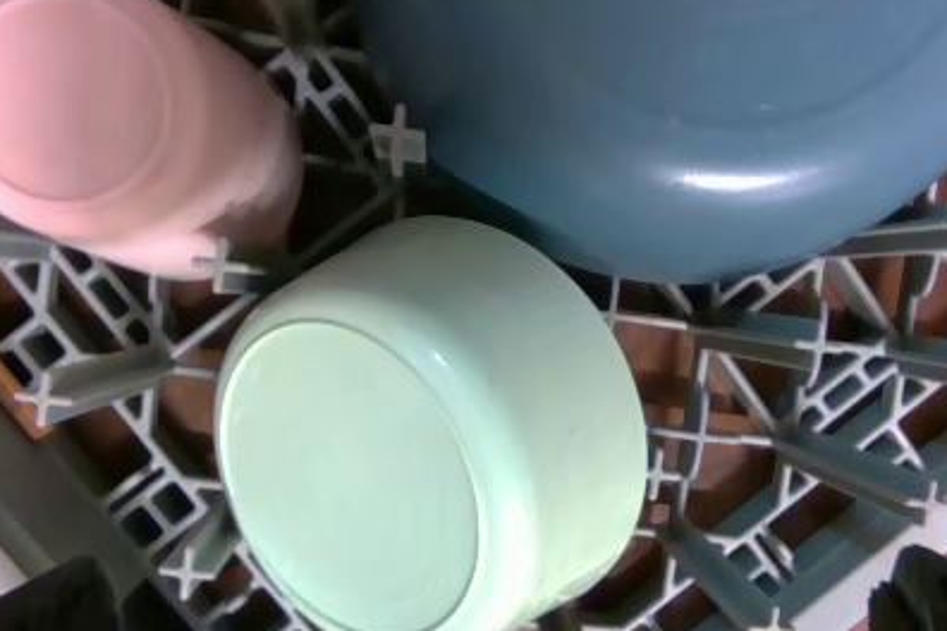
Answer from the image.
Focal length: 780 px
Q: Which way does the mint-green bowl located at column 434, row 460 have to go in the picture to reach the pink cup? Up or down?
A: Up.
Q: Relative to the mint-green bowl located at column 434, row 460, is the dark-blue dish located at column 706, row 53 up or down in the image?
A: Up.
Q: Is the mint-green bowl located at column 434, row 460 too wide to fit between the fingers when they open to 5 cm? Return a boolean.
A: True
Q: Keeping the pink cup where it is, which way must the mint-green bowl located at column 434, row 460 be moved to reach it, right or left?
A: Left.
